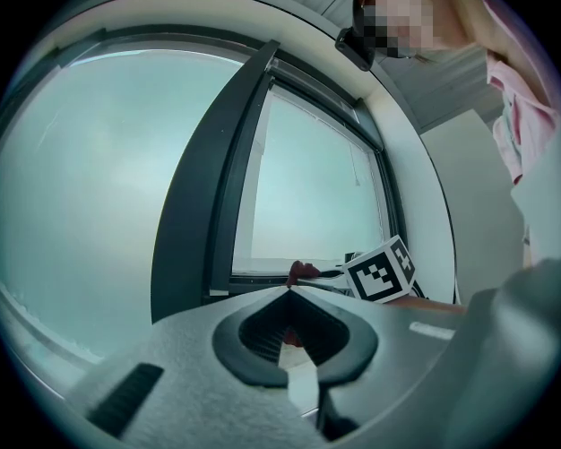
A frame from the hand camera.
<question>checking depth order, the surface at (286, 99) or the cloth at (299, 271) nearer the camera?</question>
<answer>The cloth at (299, 271).</answer>
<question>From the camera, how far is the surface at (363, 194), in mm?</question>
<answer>623 millimeters.</answer>
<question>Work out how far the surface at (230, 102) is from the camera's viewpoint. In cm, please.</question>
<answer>24.6 centimeters.</answer>
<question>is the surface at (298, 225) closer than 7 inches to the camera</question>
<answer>Nope.</answer>
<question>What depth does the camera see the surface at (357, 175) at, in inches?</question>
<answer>24.9 inches.</answer>
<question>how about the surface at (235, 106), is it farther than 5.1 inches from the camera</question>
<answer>Yep.</answer>
